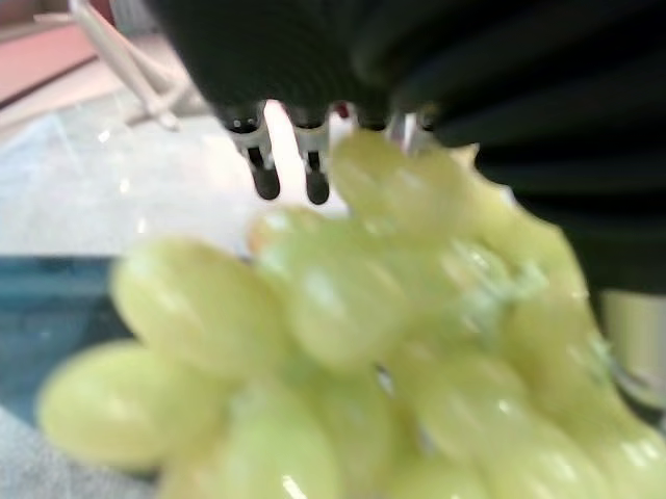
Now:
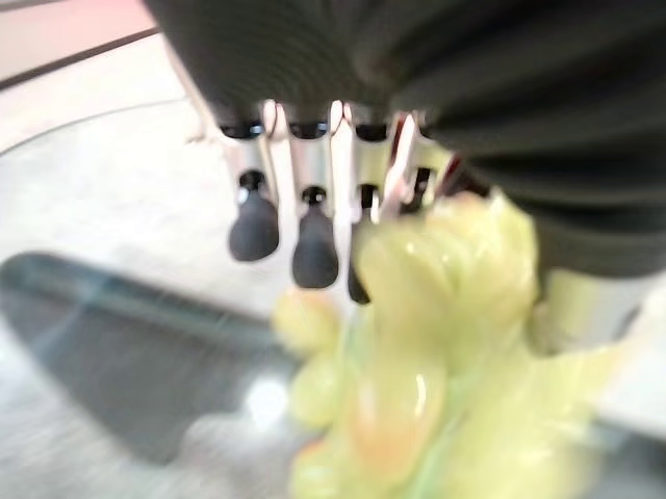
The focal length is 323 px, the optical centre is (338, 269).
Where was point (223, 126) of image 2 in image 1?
on the gripper
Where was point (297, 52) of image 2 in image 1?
on the gripper
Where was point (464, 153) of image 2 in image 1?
on the gripper
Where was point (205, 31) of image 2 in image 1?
on the gripper
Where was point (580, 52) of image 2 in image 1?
on the gripper
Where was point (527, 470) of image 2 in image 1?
out of view
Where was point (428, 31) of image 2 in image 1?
on the gripper
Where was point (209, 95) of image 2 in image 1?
on the gripper
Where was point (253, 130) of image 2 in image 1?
on the gripper
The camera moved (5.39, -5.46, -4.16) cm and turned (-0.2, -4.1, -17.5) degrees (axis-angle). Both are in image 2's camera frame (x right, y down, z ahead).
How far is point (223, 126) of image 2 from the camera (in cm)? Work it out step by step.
Match in image 1: it moves with the camera, so can't triangulate
Depth: about 9.9 cm
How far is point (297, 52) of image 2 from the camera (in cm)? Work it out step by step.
Match in image 1: it moves with the camera, so can't triangulate
Depth: about 6.6 cm
